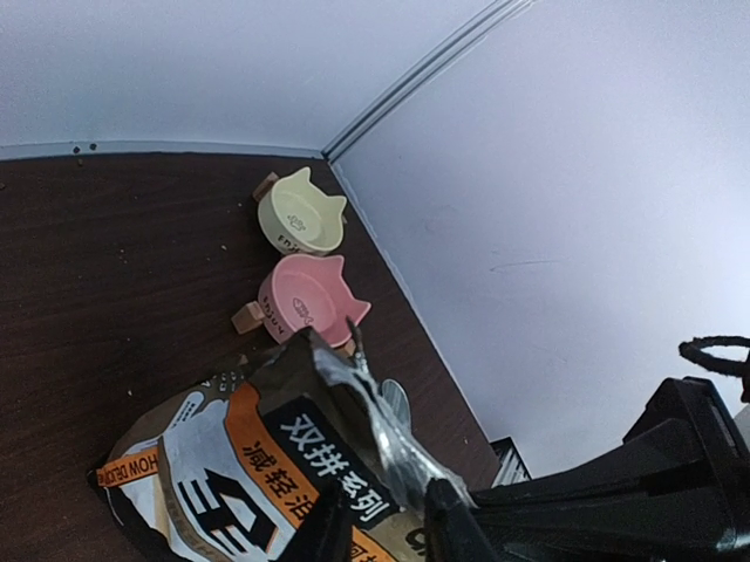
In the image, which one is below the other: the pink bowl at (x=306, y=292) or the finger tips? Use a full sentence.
In the image, the finger tips are below the pink bowl at (x=306, y=292).

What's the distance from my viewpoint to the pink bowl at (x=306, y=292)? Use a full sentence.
The camera sees the pink bowl at a depth of 50.8 cm.

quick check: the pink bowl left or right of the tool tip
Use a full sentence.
The side of the gripper that the pink bowl is on is the left.

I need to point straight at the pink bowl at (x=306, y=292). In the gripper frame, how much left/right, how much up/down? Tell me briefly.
You'd move 10.8 cm to the left and 12.1 cm down.

